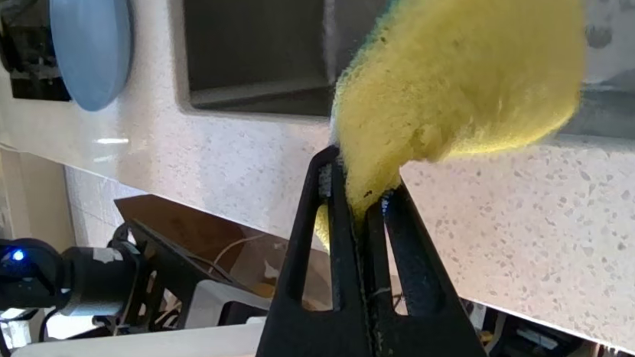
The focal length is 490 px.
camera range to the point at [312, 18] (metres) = 0.620
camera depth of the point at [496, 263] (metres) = 0.282
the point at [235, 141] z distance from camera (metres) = 0.440
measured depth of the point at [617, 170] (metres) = 0.232
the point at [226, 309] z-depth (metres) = 0.512
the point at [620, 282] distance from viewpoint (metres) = 0.238
